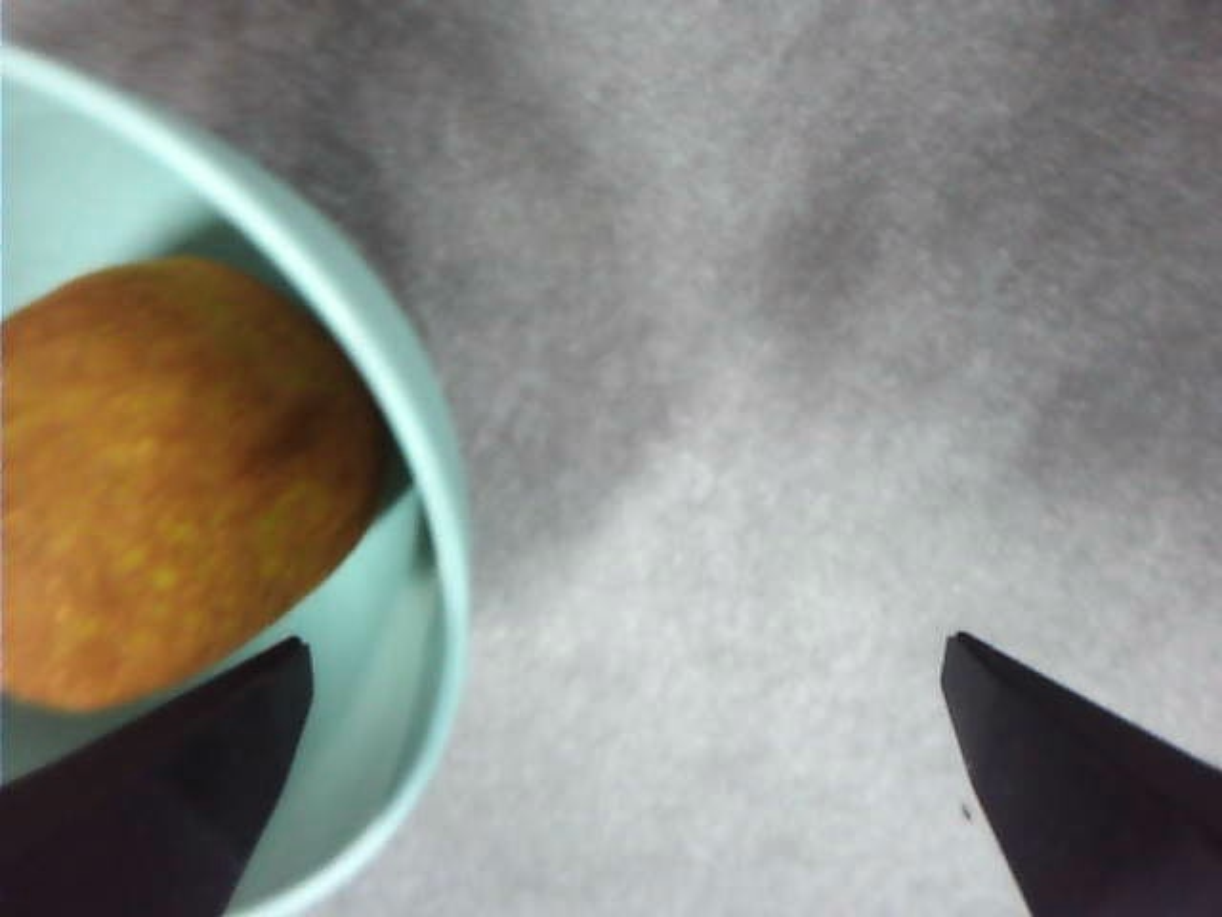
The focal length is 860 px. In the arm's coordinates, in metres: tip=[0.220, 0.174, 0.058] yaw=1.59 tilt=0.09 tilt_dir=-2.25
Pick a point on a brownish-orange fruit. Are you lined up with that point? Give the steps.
Brownish-orange fruit: at (163, 480)
Spot straight below the gripper: (646, 552)
Gap right in the image ≈ -0.057 m
Gap up in the image ≈ 0.029 m
Image right, in the arm's axes = (cos(yaw), sin(yaw)) = (cos(1.59), sin(1.59)) = (-0.019, 1.000)
Image up, in the arm's axes = (-sin(yaw), cos(yaw)) = (-1.000, -0.019)
Move = gap right × image right + gap up × image up = -0.057 × (-0.019, 1.000) + 0.029 × (-1.000, -0.019) = (-0.028, -0.058) m
Goal = tip + move = (0.220, 0.174) + (-0.028, -0.058) = (0.192, 0.116) m
Length of the move = √((-0.028)² + (-0.058)²) = 0.064 m
Lined up (within 0.02 m)? 0.064 ≥ 0.02, so no
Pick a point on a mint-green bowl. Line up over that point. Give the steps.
Mint-green bowl: at (443, 537)
Spot straight below the gripper: (646, 552)
Gap right in the image ≈ -0.019 m
Gap up in the image ≈ 0.028 m
Image right, in the arm's axes = (cos(yaw), sin(yaw)) = (cos(1.59), sin(1.59)) = (-0.019, 1.000)
Image up, in the arm's axes = (-sin(yaw), cos(yaw)) = (-1.000, -0.019)
Move = gap right × image right + gap up × image up = -0.019 × (-0.019, 1.000) + 0.028 × (-1.000, -0.019) = (-0.028, -0.020) m
Goal = tip + move = (0.220, 0.174) + (-0.028, -0.020) = (0.192, 0.154) m
Length of the move = √((-0.028)² + (-0.020)²) = 0.034 m
Lined up already (within 0.02 m)? 0.034 ≥ 0.02, so no
